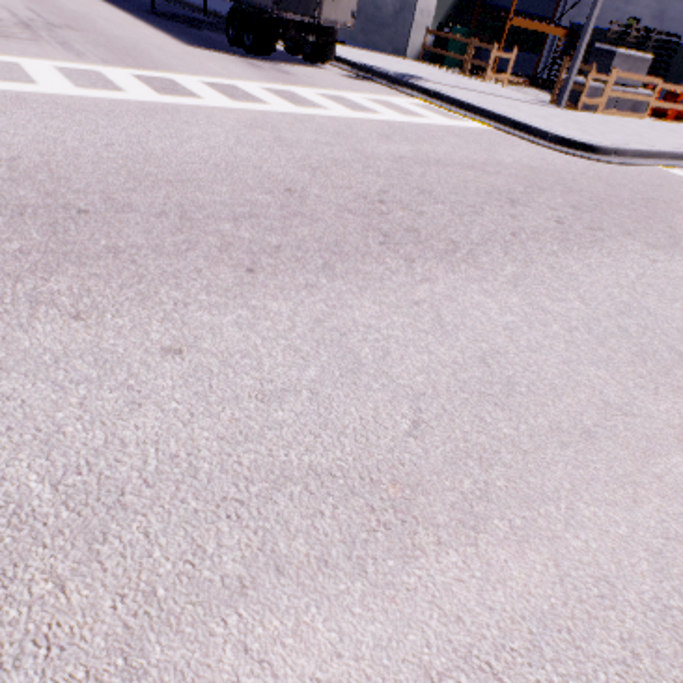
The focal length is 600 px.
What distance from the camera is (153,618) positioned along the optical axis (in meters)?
2.25

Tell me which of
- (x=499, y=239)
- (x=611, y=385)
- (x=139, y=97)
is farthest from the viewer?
(x=139, y=97)

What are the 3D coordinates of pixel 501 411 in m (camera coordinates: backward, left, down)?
(-4.02, -1.08, 0.49)

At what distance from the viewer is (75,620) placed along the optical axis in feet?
7.16

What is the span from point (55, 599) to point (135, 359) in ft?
5.84

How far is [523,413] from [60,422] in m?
2.88

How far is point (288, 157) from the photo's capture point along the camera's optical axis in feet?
29.2

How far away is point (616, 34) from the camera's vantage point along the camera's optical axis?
2590 centimetres

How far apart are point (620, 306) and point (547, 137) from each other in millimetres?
9372

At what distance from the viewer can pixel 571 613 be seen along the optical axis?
8.65 ft

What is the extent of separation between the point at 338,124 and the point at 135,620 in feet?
35.9

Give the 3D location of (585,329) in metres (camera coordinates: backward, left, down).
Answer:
(-5.49, -2.22, -0.08)

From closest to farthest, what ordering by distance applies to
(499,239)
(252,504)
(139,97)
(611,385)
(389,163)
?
(252,504), (611,385), (499,239), (389,163), (139,97)

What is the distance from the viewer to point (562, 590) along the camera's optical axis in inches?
108

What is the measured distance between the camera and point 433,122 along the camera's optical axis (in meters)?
14.2

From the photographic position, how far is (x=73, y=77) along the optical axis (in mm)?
11003

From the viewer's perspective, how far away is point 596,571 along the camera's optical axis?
114 inches

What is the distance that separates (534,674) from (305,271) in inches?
152

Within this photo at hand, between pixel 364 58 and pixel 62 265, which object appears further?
pixel 364 58

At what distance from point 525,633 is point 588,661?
0.28 m

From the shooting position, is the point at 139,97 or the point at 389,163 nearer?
the point at 389,163

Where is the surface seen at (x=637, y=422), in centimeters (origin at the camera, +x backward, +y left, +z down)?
(-422, -210, 59)

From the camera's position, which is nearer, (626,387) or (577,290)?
(626,387)
